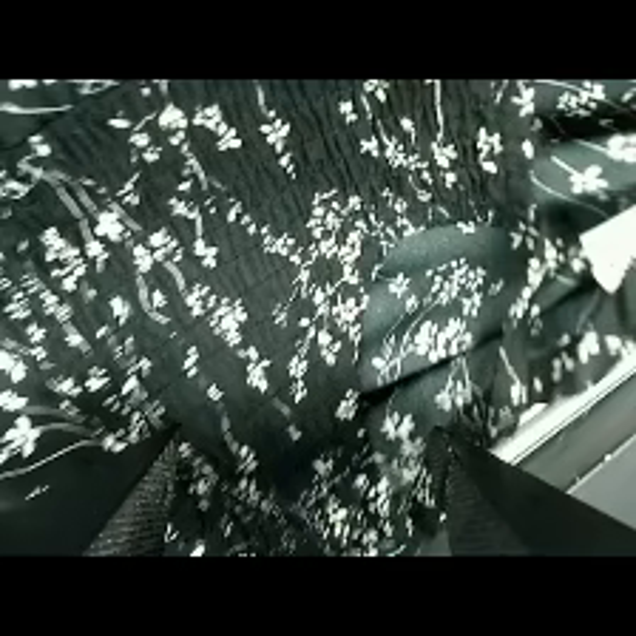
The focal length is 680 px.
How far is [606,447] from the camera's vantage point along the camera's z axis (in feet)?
1.149

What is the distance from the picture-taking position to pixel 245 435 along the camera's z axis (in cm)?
21.7

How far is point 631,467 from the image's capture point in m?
0.357

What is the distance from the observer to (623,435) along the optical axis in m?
0.355

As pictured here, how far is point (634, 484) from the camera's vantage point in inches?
14.11
